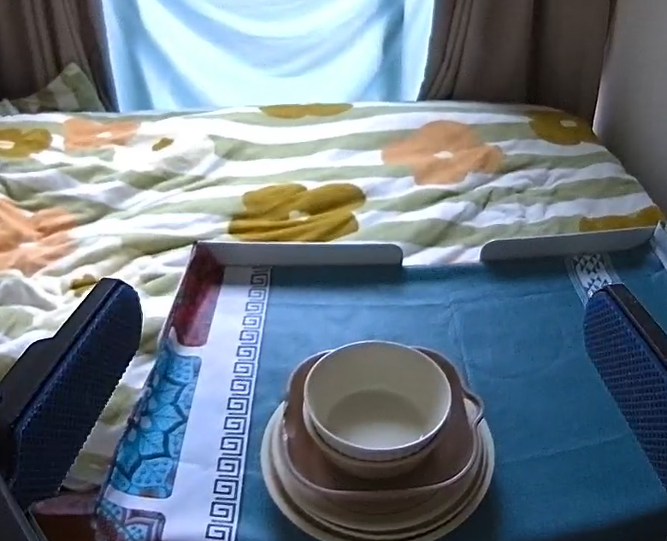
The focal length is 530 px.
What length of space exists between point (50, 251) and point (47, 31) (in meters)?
0.97

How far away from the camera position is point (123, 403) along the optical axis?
1.681 feet

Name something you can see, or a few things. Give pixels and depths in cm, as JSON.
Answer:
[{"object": "white rail", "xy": [305, 253], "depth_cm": 68.3}, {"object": "flowered quilt", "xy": [160, 193], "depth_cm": 117.2}, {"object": "cream bowl", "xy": [378, 402], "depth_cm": 46.2}, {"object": "blue-clothed table", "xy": [536, 432], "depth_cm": 47.9}]

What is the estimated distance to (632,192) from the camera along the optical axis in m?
1.08

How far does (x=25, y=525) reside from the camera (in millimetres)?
59

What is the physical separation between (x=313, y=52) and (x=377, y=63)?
0.731 feet

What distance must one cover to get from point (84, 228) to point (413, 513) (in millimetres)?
944

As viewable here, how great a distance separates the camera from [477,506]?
395 millimetres

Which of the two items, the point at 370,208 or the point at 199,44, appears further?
the point at 199,44

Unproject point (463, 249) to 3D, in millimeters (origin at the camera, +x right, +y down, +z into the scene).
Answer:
(250, -35, 1001)

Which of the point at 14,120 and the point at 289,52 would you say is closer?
the point at 14,120

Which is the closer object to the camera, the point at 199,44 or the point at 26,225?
the point at 26,225

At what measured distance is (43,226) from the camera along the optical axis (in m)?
1.06

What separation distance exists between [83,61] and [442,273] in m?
1.54

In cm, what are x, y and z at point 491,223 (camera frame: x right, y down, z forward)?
(32.8, -9.1, 106.9)

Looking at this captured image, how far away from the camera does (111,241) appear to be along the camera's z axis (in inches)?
39.94

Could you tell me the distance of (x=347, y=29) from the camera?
5.259 feet

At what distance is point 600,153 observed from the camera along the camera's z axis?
4.024 feet
